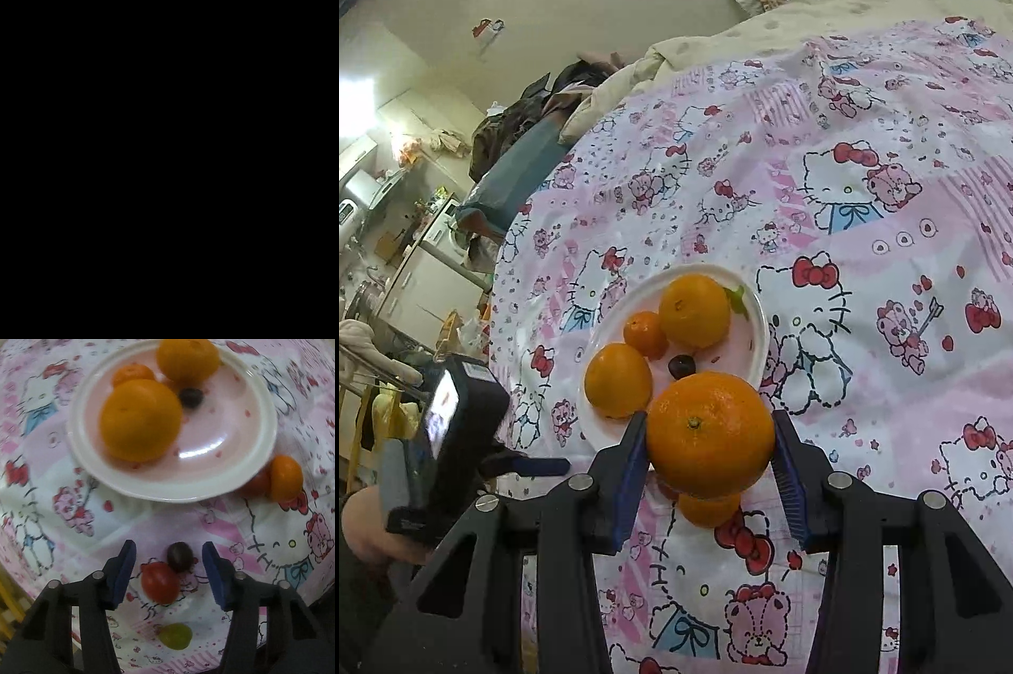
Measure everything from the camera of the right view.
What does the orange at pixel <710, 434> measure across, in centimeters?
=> 4.0 cm.
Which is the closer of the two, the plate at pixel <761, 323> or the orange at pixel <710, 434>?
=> The orange.
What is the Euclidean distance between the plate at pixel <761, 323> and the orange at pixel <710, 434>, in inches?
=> 6.4 in.
